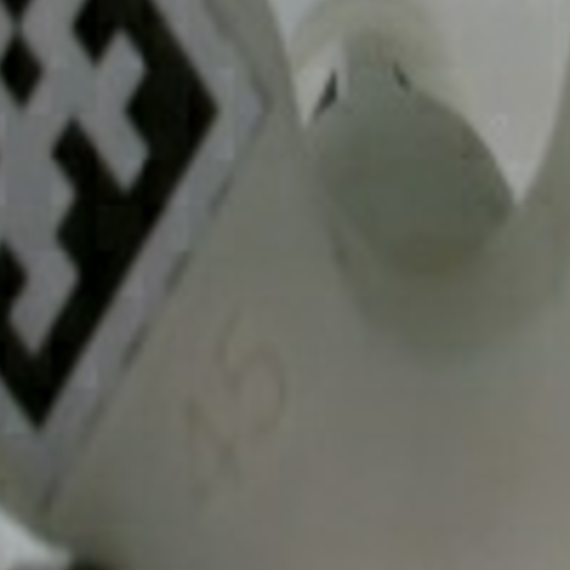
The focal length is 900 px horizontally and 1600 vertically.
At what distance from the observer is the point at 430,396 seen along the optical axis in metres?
0.070

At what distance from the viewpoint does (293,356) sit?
0.069 m

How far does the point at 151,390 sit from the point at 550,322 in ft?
0.100

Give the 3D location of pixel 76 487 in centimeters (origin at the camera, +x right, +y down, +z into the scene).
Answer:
(-1.5, 0.8, 7.0)

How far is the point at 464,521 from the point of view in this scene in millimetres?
72

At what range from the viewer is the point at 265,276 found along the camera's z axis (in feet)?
0.222

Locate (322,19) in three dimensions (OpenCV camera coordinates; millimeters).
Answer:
(7, -27, 164)

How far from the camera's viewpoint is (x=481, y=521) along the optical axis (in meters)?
0.072

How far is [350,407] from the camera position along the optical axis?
0.070 m

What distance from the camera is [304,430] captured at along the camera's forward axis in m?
0.071

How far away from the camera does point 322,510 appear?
0.237ft

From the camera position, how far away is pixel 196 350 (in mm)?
68

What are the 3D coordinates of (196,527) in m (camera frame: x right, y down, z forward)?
(-0.007, 0.010, 0.072)
